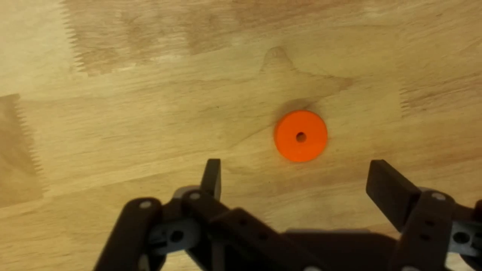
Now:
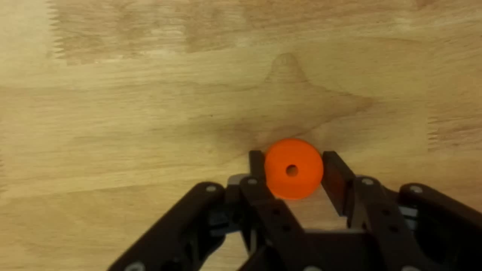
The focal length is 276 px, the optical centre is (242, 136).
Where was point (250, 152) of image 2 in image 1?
moved
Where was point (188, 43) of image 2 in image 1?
[191, 46]
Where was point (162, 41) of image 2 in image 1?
[168, 48]
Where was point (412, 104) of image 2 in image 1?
[385, 79]
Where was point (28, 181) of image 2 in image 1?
[66, 180]
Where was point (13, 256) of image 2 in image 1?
[60, 245]
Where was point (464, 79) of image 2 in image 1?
[426, 54]
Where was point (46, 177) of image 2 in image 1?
[81, 175]
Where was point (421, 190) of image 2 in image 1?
on the gripper
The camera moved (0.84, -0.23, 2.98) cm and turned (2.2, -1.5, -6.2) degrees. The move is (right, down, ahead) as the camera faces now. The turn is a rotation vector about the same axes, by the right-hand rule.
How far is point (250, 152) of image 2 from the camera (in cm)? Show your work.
In image 1: it moved, so can't triangulate
Depth by eye ≈ 15.9 cm
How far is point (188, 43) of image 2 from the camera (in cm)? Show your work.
In image 1: (191, 46)
Lens distortion: small
Without the rotation = (191, 46) rotated by (-2.2, 1.5, 6.2) degrees = (208, 53)
Parallax in x = 208 − 188 = 20 px
Pixels from centre = 208 − 242 = -34 px
Depth = (focal length × move right − pixels from centre × move ahead) ÷ parallax = (276 × 0.84 − (-34) × 2.98) ÷ 20 = (231.84 − (-101.32)) ÷ 20 = 333.16 ÷ 20 = 16.7 cm
